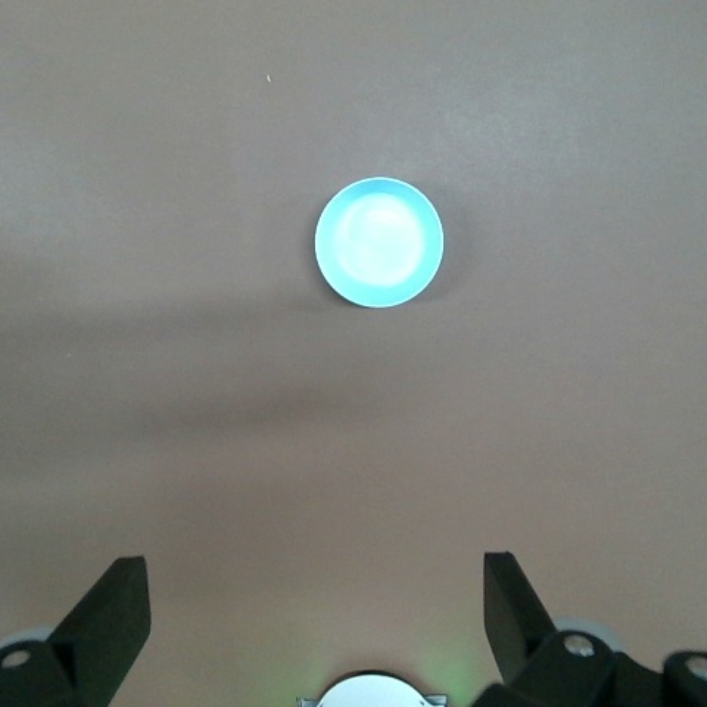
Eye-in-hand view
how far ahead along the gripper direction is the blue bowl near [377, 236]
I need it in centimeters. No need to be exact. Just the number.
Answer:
41
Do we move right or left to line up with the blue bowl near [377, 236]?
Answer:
right
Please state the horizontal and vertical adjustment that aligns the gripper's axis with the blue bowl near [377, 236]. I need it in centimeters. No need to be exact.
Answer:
right: 4, then up: 13
